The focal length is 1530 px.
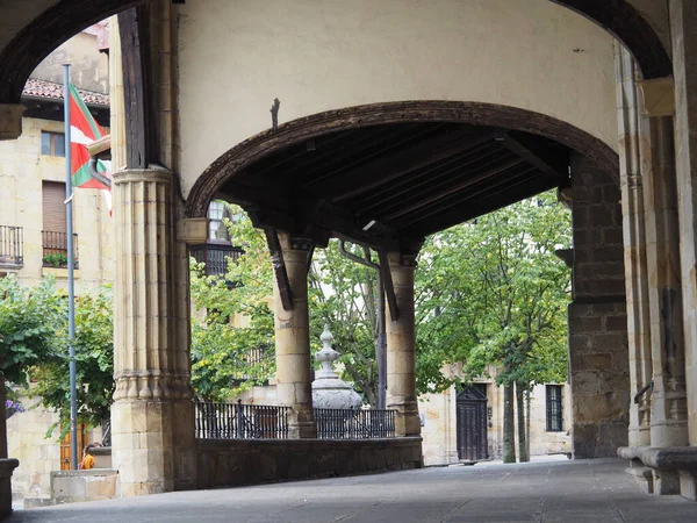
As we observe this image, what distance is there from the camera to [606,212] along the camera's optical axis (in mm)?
20000

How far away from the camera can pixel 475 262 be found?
32125 millimetres

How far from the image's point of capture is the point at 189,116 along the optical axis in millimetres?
16031

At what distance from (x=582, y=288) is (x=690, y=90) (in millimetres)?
11623

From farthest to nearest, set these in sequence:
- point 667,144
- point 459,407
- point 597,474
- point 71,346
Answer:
point 459,407 > point 71,346 > point 597,474 > point 667,144

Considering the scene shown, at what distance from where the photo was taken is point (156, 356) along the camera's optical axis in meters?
15.4

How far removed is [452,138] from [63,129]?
644 inches

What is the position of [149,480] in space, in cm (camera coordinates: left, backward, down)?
(198, -1520, 217)

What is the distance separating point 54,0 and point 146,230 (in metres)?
5.47

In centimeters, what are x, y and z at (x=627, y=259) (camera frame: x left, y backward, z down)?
(-209, -1145, -1)

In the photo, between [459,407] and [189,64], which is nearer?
[189,64]

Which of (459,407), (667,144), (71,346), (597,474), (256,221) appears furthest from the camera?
(459,407)

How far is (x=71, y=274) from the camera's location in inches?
962

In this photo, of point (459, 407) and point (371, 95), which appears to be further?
point (459, 407)

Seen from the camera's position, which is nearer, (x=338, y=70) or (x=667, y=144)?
(x=667, y=144)

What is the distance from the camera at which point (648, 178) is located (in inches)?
394

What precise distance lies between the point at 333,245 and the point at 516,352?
4.67 m

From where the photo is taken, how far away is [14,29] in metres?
10.1

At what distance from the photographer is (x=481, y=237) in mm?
32250

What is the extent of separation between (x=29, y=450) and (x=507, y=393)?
399 inches

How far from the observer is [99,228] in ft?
115

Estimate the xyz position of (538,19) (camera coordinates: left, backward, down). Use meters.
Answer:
(-1.90, -15.30, -2.42)

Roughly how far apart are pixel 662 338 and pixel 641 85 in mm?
1623
